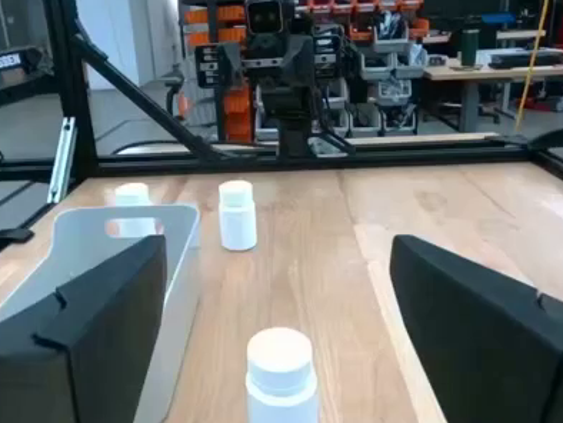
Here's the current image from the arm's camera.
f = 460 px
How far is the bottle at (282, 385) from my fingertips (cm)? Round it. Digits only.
16
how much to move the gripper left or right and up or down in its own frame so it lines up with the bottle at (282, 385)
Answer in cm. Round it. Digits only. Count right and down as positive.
[2, 13]
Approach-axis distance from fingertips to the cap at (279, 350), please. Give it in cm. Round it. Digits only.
10
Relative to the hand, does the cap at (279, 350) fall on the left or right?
right
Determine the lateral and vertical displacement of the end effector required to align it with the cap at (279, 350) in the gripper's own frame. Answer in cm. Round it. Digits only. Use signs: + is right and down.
[1, 12]
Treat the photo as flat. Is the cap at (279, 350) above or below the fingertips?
below
